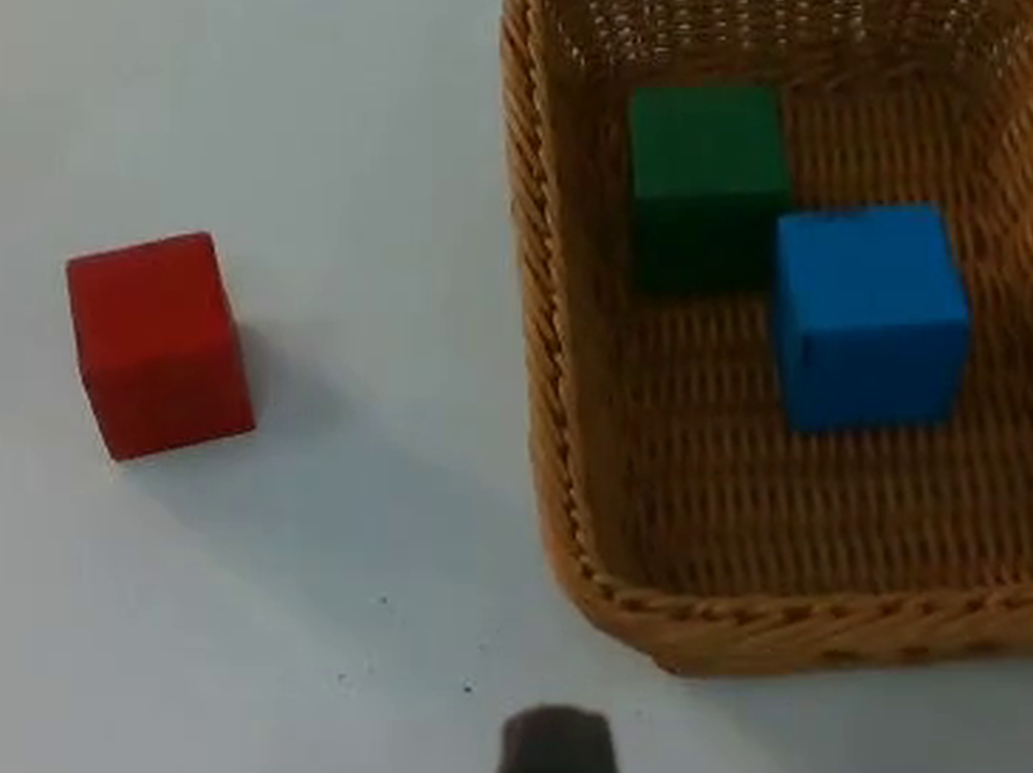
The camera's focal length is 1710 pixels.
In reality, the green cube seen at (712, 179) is 4.9 centimeters wide.
